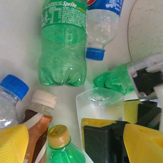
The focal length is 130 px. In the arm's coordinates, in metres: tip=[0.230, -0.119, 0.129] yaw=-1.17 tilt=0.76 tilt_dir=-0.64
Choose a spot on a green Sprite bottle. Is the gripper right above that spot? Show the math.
Green Sprite bottle: pixel (63, 44)
Going straight down, the gripper lands at: (29, 104)
Offset right in the image ~ 0.031 m
Offset up in the image ~ 0.071 m
Image right, in the arm's axes = (cos(yaw), sin(yaw)) = (cos(-1.17), sin(-1.17)) = (0.390, -0.921)
Image up, in the arm's axes = (-sin(yaw), cos(yaw)) = (0.921, 0.390)
Move = offset right * image right + offset up * image up = 0.031 * (0.390, -0.921) + 0.071 * (0.921, 0.390) = (0.077, -0.001) m
New position = tip + move = (0.230, -0.119) + (0.077, -0.001) = (0.307, -0.120) m
Distance to move = sqrt(0.077**2 + (-0.001)**2) = 0.077 m
Lined up (within 0.02 m)? 0.077 >= 0.02, so no
